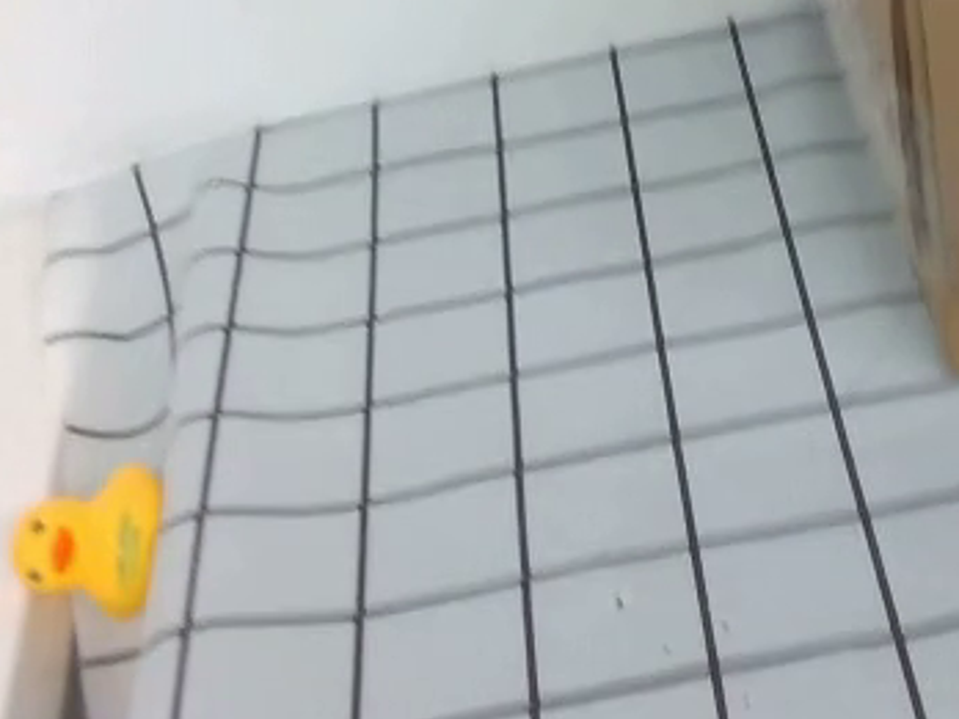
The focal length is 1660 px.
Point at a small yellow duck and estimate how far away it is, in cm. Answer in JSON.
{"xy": [89, 549], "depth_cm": 52.3}
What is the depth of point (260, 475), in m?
0.53
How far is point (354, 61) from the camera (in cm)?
66.8
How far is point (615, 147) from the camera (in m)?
0.62
